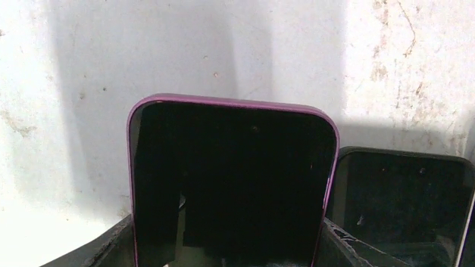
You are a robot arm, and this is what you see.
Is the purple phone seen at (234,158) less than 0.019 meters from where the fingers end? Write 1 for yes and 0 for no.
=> 0
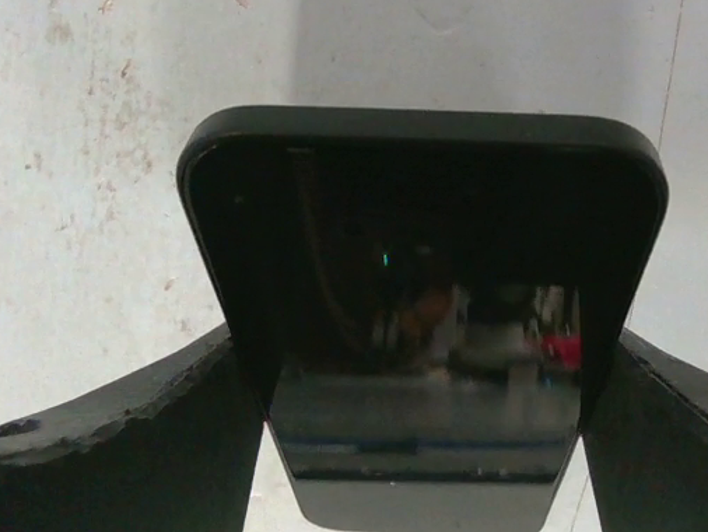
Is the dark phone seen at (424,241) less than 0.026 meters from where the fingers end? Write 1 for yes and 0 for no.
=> 0
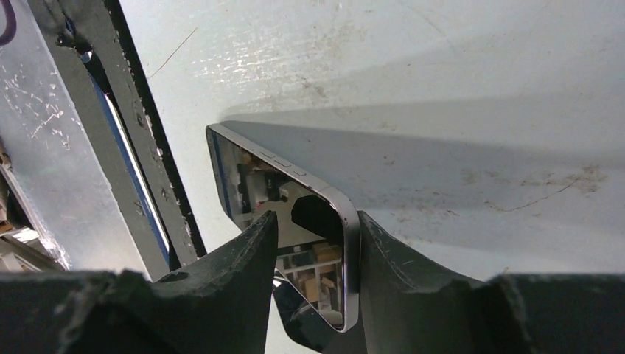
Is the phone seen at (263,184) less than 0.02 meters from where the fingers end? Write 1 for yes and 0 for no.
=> 0
